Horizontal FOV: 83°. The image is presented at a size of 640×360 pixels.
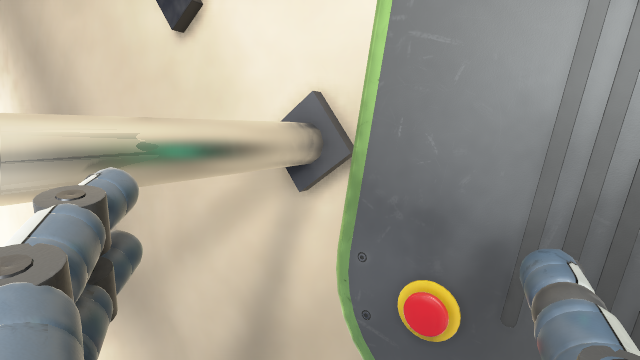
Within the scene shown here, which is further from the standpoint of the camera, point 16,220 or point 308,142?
point 16,220

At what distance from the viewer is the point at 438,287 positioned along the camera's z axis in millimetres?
270

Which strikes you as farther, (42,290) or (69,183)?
(69,183)

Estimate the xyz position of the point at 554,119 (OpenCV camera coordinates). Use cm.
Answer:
(14.3, -3.7, 22.2)

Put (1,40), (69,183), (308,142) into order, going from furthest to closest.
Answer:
(1,40), (308,142), (69,183)

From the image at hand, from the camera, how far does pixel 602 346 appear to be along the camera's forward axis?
0.077 metres

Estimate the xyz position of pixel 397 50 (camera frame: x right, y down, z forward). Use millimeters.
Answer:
(57, -96, 268)

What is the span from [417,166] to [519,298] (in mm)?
111

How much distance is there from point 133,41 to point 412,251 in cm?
86.3

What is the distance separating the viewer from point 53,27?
41.60 inches

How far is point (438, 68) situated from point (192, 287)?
0.777 m

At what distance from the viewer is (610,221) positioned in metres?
0.213

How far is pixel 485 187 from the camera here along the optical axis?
247mm

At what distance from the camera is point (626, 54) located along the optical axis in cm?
20.0

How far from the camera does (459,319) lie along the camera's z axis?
0.265m

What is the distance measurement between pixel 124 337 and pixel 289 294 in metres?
0.657

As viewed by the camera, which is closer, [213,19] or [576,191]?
[576,191]

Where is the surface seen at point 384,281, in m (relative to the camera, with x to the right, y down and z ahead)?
(0.052, 0.082, 0.296)

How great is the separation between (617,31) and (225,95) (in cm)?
63.3

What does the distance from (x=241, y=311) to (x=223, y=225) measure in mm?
185

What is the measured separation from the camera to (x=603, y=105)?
20.9cm

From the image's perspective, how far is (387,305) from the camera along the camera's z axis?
0.974 feet

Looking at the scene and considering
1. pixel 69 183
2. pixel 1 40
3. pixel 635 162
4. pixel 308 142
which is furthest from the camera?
pixel 1 40
